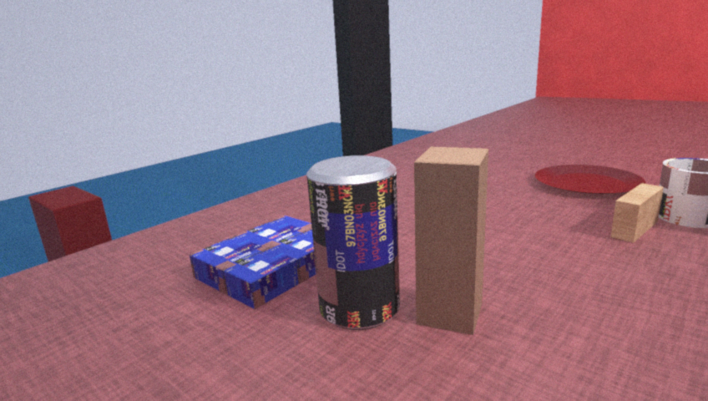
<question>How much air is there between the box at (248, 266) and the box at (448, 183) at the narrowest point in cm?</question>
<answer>~10.7 centimetres</answer>
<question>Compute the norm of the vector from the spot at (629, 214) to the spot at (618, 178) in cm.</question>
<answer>~22.1 centimetres</answer>
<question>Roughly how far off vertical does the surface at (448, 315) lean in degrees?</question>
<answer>~0°</answer>
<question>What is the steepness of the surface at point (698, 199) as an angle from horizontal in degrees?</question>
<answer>~89°</answer>
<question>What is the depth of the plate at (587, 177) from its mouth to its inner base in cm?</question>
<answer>~0.7 centimetres</answer>
